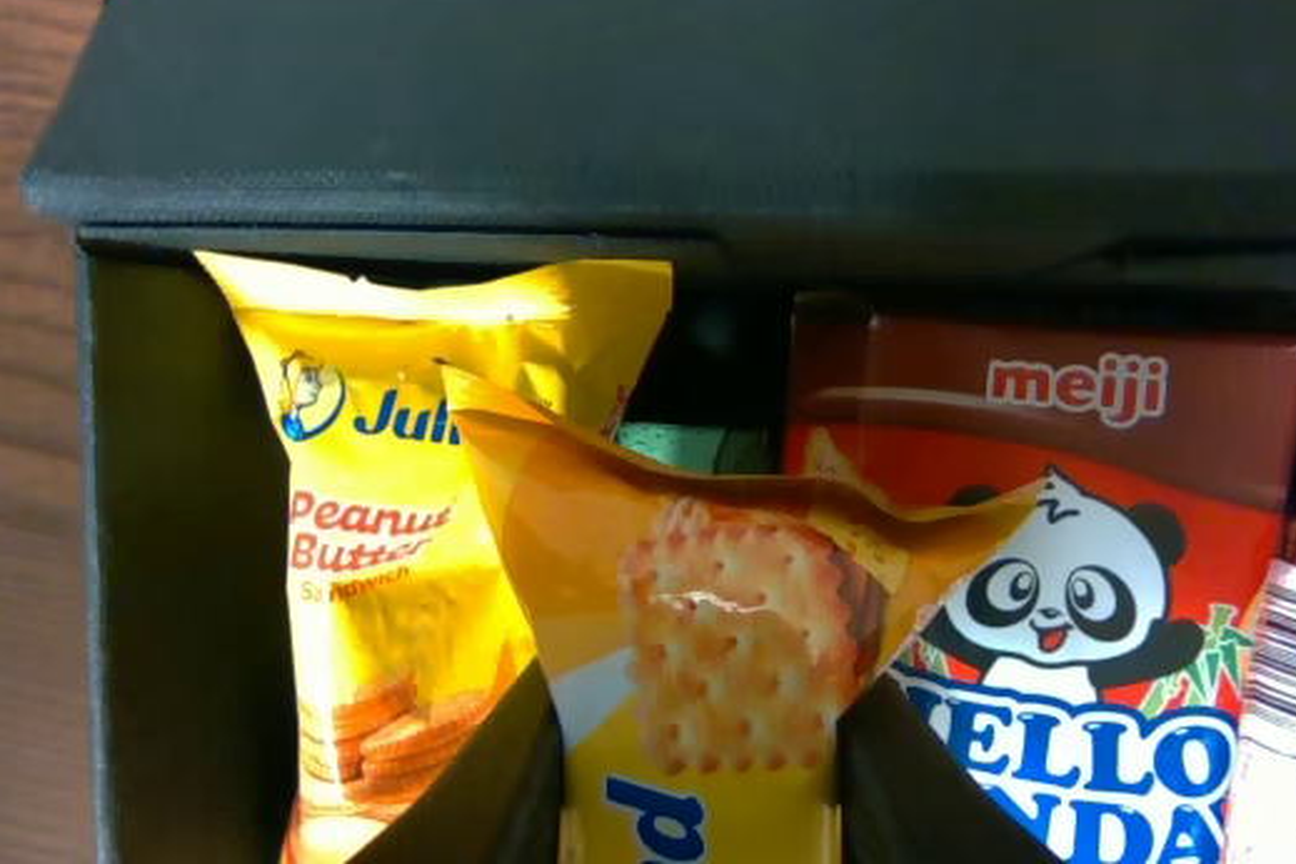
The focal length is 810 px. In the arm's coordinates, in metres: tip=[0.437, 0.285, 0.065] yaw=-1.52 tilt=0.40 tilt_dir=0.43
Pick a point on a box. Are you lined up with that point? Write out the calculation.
Box: pixel (1005, 128)
Spot straight below the gripper: (687, 708)
Gap right in the picture: about 0.032 m
Gap up in the picture: about 0.064 m
Picture right, in the arm's axes = (cos(yaw), sin(yaw)) = (cos(-1.52), sin(-1.52)) = (0.051, -0.999)
Picture up, in the arm's axes = (-sin(yaw), cos(yaw)) = (0.999, 0.051)
Move = gap right * picture right + gap up * picture up = 0.032 * (0.051, -0.999) + 0.064 * (0.999, 0.051) = (0.066, -0.029) m
New position = tip + move = (0.437, 0.285) + (0.066, -0.029) = (0.503, 0.256) m
Distance to move = sqrt(0.066^2 + (-0.029)^2) = 0.072 m
Lined up (within 0.02 m)? 0.072 >= 0.02, so no
